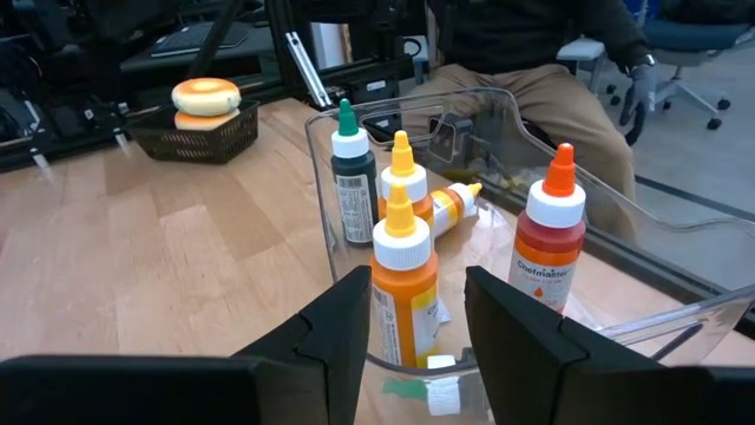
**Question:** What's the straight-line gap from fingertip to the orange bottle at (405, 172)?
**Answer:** 4.7 in

